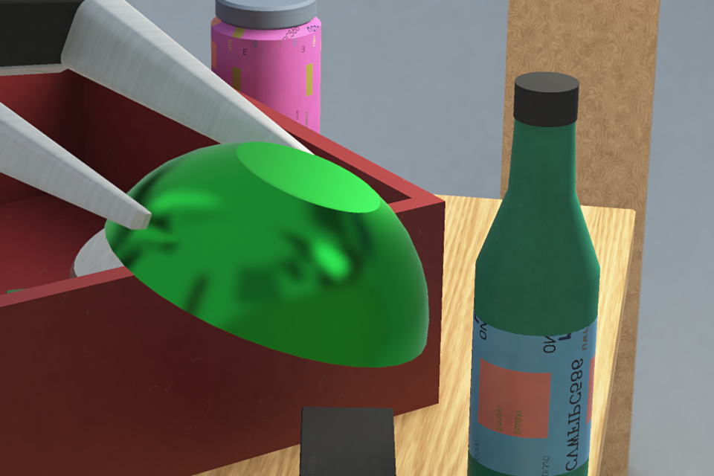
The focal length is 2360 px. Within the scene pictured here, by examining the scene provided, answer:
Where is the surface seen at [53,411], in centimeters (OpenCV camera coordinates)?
(-14.9, 8.5, 115.9)

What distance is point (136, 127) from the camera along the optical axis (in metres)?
1.513

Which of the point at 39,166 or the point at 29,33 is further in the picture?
the point at 29,33

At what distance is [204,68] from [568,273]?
48.3 cm

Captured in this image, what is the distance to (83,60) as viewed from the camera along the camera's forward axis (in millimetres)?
657

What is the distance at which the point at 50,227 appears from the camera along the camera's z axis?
152.3cm

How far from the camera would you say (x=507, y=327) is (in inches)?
43.94

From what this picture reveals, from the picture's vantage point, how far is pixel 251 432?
1234mm

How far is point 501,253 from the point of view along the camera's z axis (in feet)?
3.646

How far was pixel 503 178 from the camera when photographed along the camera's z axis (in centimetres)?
261.9

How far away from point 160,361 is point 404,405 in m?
0.165

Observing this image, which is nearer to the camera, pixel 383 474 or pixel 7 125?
pixel 7 125

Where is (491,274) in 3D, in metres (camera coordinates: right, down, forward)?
(0.064, 0.017, 1.115)

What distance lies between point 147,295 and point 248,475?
0.390 ft

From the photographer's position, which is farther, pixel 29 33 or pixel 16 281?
pixel 16 281

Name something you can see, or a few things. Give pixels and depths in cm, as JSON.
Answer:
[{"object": "bowl", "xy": [280, 253], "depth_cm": 54.5}]

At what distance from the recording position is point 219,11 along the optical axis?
148.0 cm

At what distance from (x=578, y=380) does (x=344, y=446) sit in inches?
4.86
